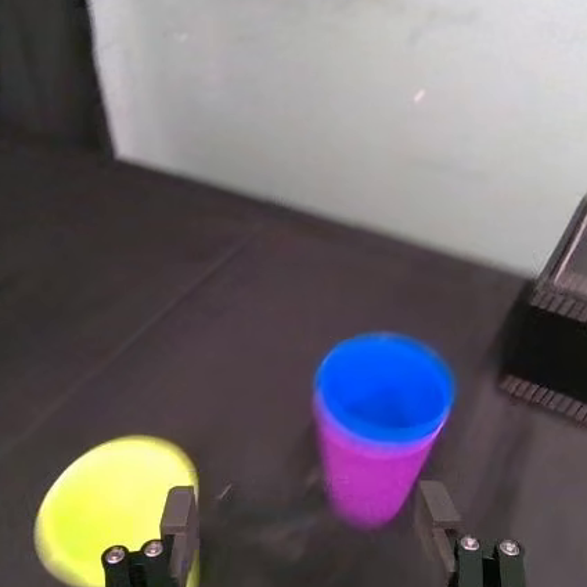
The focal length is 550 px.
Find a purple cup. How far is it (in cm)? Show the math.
Pixel: (384, 389)
Opposite edges: (331, 497), (410, 338)
Size in the image = √((410 − 331)² + (497 − 338)²) = 178 px
Actual size ≈ 9.7 cm
Depth = focal length × actual size / size in the image = 550 × 9.7 / 178 = 30.0 cm
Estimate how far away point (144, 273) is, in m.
0.499
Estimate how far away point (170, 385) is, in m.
0.391
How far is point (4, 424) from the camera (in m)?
0.370
